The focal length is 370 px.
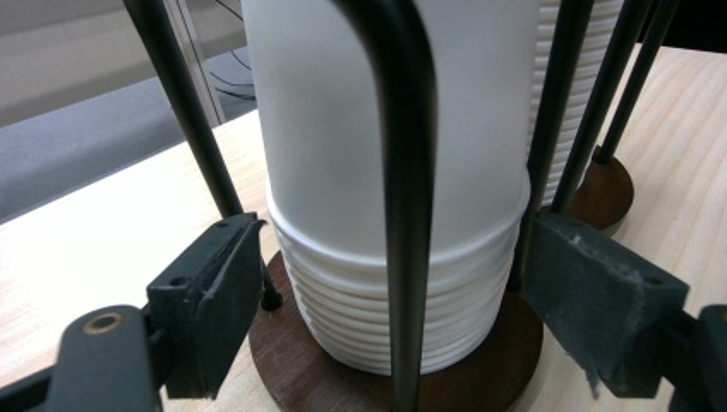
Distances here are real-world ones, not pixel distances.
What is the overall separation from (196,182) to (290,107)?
0.191 metres

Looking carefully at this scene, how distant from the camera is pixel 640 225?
0.172m

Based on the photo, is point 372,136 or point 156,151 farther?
point 156,151

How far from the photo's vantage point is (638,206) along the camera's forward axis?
181mm

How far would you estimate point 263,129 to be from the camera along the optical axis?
0.074 meters

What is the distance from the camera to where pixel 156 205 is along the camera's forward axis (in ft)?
0.708

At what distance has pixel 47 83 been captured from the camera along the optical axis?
1.115 meters

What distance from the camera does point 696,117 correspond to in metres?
0.240

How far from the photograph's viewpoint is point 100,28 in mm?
1148

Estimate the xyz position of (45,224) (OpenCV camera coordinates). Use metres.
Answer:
(-0.181, 0.010, 0.210)

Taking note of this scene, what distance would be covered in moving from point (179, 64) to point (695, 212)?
0.222 m

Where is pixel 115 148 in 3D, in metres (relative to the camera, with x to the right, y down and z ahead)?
(-1.056, -0.247, 1.572)

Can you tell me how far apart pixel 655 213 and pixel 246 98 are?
1.827 metres

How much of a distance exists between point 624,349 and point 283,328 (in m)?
0.102

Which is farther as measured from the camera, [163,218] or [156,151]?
[156,151]

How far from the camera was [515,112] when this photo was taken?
2.99 inches

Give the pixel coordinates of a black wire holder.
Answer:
[403, 129]

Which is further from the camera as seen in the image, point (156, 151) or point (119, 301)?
point (156, 151)
